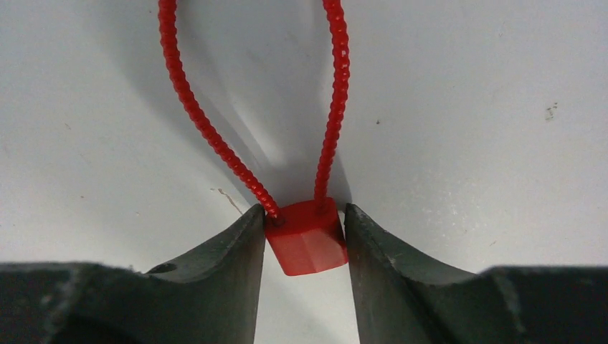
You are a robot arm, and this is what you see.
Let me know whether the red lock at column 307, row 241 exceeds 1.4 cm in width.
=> yes
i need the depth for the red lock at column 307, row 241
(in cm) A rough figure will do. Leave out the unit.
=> 14
